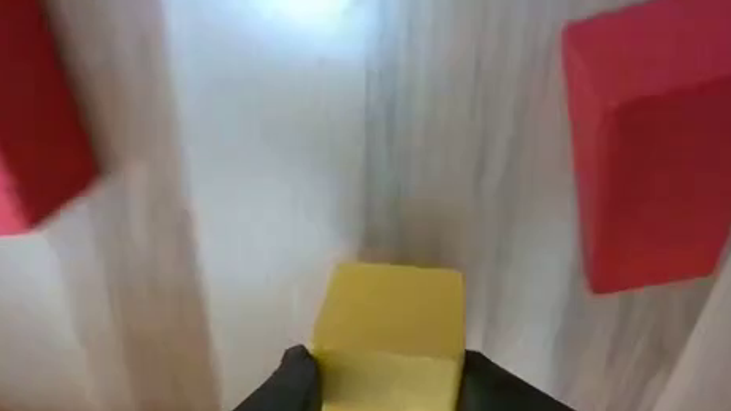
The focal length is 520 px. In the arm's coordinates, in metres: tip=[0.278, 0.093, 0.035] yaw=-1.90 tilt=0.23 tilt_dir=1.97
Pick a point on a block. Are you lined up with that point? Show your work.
Block: pixel (387, 345)
Where the gripper would land: (391, 373)
Gap right in the image ≈ 0.000 m
Gap up in the image ≈ 0.013 m
Image right, in the arm's axes = (cos(yaw), sin(yaw)) = (cos(-1.90), sin(-1.90)) = (-0.323, -0.946)
Image up, in the arm's axes = (-sin(yaw), cos(yaw)) = (0.946, -0.323)
Move = gap right · image right + gap up · image up = 0.000 · (-0.323, -0.946) + 0.013 · (0.946, -0.323) = (0.012, -0.004) m
Target = tip + move = (0.278, 0.093) + (0.012, -0.004) = (0.290, 0.089) m
Distance to move = √(0.012² + (-0.004)²) = 0.013 m
Lined up (within 0.02 m)? 0.013 < 0.02, so yes
